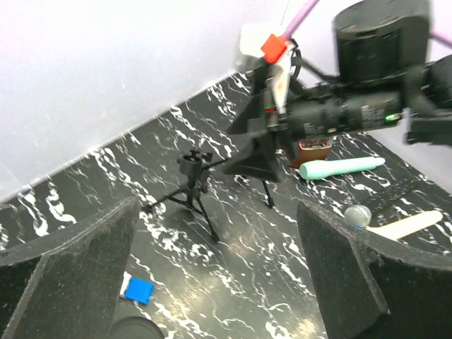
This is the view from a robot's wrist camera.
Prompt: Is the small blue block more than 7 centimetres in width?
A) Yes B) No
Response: B) No

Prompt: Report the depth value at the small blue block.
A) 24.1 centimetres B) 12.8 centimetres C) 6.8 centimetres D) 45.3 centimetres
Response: D) 45.3 centimetres

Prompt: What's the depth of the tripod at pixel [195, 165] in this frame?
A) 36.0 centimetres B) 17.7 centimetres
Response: A) 36.0 centimetres

